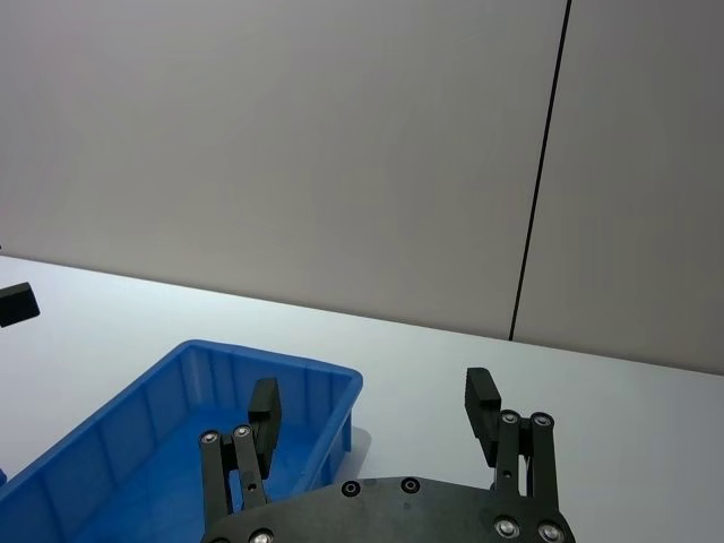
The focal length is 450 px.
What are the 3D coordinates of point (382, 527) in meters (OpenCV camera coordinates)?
(0.005, 0.054, 0.094)

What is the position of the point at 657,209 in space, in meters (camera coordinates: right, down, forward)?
(0.310, -0.065, 0.461)

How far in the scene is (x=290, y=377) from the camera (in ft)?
1.300

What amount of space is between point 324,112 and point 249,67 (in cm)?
11.0

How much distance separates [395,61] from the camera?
49.0cm

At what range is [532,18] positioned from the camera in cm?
43.7

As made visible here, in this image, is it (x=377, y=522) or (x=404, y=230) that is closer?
(x=377, y=522)

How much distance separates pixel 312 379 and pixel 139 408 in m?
0.142

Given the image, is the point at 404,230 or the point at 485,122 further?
the point at 404,230

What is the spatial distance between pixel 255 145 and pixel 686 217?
1.632 feet

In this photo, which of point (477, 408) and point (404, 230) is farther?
point (404, 230)

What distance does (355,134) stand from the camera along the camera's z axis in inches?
20.92

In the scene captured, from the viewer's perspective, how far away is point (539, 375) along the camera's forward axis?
19.69 inches

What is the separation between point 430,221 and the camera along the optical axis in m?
0.545

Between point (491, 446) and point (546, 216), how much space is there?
16.24 inches

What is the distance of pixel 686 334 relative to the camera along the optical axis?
1.636 ft

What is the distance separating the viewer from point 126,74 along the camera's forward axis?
58.6cm

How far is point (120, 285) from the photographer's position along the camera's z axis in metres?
0.677

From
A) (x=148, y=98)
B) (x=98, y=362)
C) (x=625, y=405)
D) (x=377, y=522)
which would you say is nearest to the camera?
(x=377, y=522)

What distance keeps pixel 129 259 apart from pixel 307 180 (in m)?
0.347

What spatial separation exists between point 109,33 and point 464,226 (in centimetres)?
51.8

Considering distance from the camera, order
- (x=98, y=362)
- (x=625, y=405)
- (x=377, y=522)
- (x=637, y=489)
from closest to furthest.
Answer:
(x=377, y=522) → (x=637, y=489) → (x=625, y=405) → (x=98, y=362)

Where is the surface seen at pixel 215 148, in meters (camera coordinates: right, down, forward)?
(-0.193, -0.164, 0.590)
